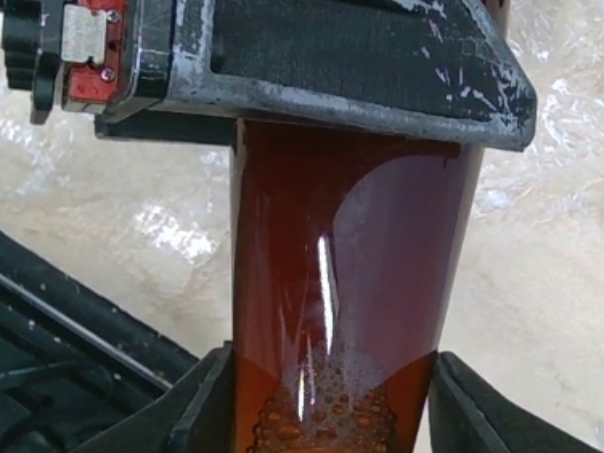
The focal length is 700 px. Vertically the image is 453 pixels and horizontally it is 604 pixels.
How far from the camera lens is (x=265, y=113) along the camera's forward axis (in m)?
0.11

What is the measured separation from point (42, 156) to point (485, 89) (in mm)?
251

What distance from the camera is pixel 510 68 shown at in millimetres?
133

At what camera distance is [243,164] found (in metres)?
0.14

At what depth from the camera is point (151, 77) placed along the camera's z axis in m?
0.10

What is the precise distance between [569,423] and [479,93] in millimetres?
262

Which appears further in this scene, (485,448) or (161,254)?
(161,254)

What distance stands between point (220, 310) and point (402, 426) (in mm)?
220

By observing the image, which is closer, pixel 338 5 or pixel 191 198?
pixel 338 5

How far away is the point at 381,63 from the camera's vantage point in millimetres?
120

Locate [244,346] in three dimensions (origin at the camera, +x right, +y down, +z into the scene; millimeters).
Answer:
(-10, 22, 132)

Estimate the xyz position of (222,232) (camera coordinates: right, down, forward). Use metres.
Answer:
(-0.037, 0.002, 0.331)

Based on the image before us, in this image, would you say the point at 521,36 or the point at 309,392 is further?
the point at 521,36

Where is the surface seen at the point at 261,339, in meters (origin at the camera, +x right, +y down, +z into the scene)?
(-0.007, 0.020, 0.129)

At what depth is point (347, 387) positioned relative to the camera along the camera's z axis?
0.12 metres

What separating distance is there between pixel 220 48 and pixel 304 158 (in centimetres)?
2.8

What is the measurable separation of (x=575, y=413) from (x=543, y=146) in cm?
13.4

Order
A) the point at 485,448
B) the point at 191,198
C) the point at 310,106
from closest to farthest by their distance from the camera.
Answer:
1. the point at 485,448
2. the point at 310,106
3. the point at 191,198

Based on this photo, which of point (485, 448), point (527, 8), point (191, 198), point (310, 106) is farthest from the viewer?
point (191, 198)

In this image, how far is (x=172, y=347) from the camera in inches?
13.60

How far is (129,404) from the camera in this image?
34.9cm

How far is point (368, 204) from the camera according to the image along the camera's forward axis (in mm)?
125

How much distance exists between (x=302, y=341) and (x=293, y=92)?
4.5 centimetres
